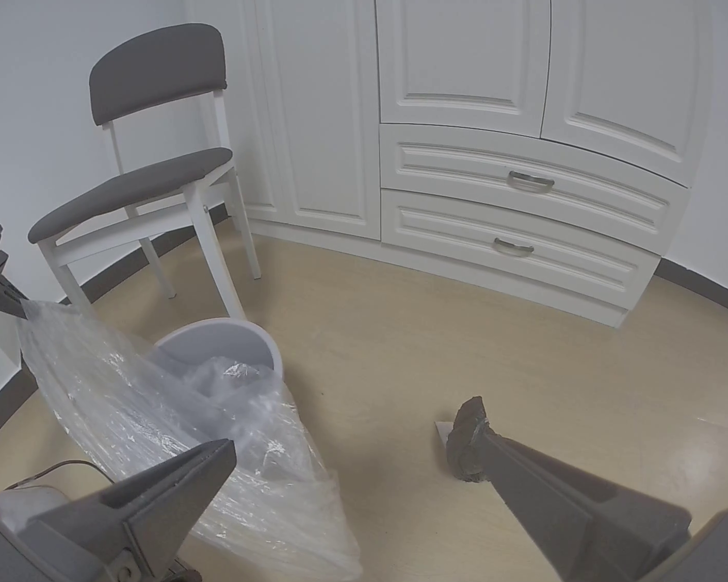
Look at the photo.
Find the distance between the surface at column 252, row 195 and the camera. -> Depth: 1037 millimeters.
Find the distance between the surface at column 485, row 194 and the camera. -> Depth: 633 millimeters.
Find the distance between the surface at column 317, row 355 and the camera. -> Depth: 609 millimeters.
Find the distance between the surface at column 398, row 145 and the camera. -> Depth: 667 millimeters.
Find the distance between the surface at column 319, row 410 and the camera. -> Depth: 496 millimeters.
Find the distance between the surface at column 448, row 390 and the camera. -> Depth: 523 millimeters.
